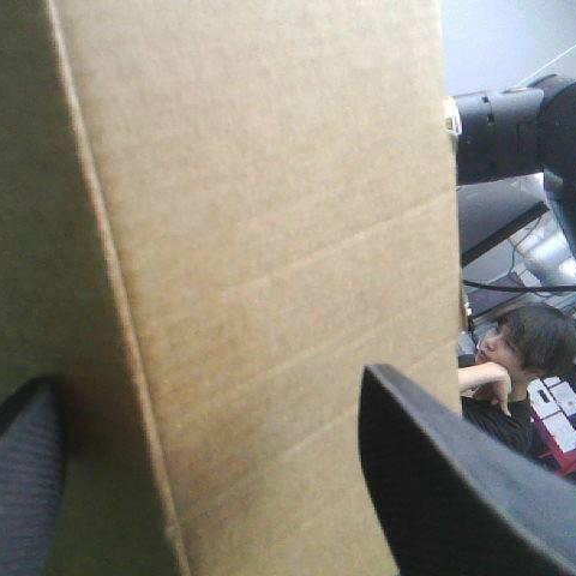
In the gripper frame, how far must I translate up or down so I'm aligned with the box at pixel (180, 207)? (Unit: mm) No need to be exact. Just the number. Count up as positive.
+42

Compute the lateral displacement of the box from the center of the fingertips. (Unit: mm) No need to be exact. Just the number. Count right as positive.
-6

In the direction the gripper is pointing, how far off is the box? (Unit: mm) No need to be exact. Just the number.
7

